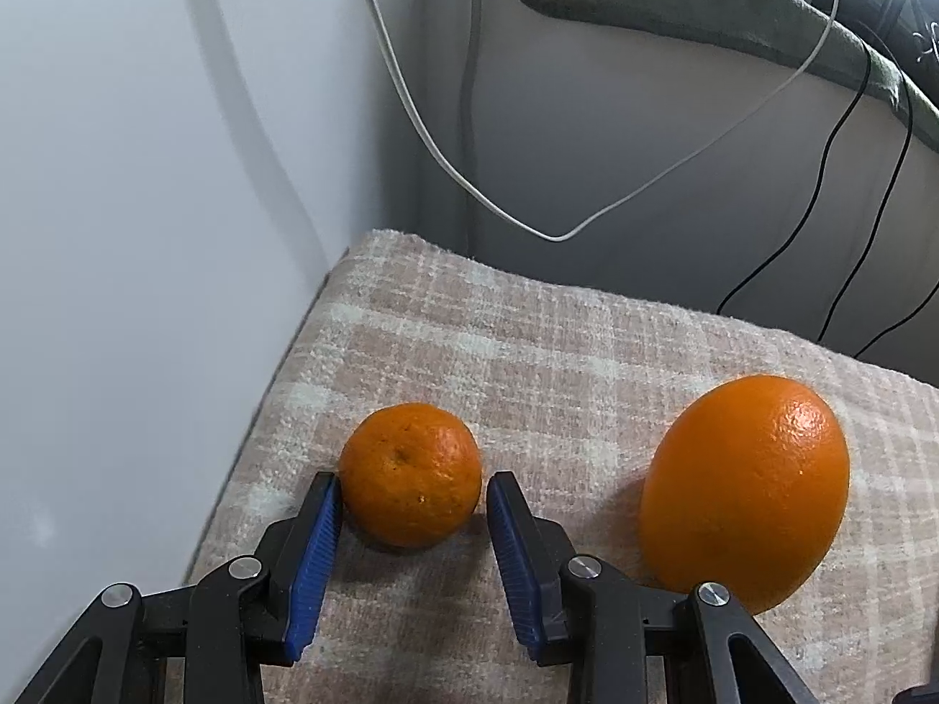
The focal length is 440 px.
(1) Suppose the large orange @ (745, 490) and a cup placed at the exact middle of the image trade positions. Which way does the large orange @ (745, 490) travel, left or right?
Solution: left
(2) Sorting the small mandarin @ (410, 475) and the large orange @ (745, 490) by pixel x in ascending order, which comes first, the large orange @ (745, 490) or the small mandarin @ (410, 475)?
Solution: the small mandarin
